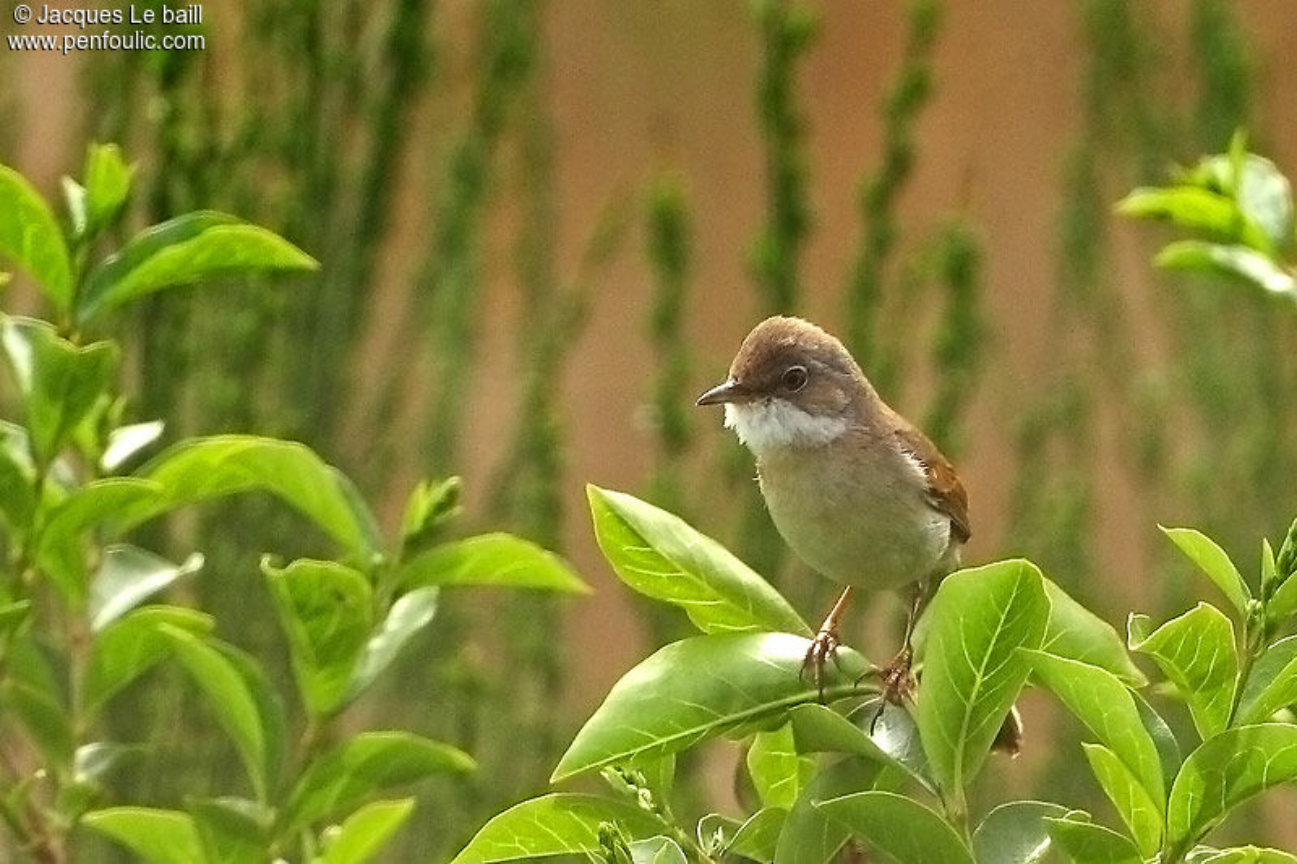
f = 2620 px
Point (316,198) is at a depth of 61 centimetres.
Along the camera's viewing axis, the small bird at (843,475) is 50 centimetres out.
In camera coordinates, point (326,226) has a depth of 62 centimetres.
